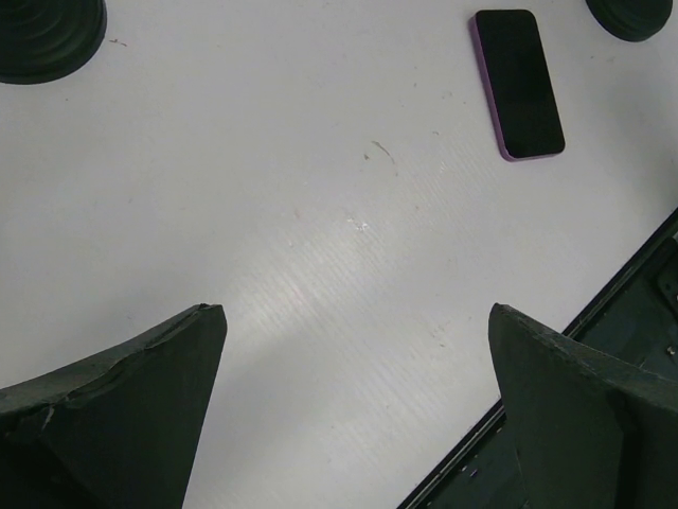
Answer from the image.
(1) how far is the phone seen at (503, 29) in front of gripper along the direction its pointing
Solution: 36.9 cm
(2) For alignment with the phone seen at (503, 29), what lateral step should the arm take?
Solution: right 13.8 cm
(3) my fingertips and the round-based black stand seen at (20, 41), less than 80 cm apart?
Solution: yes
